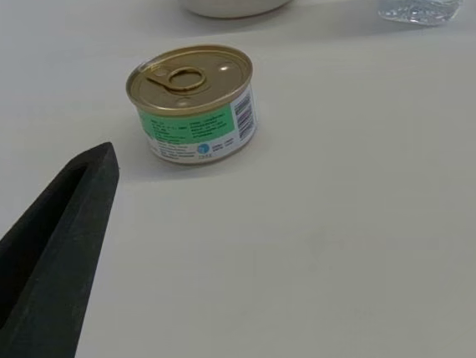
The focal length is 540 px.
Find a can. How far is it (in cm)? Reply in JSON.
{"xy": [188, 87], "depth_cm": 28.5}
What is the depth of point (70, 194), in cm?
10.2
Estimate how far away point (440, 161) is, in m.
0.276
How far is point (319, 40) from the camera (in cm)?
38.6
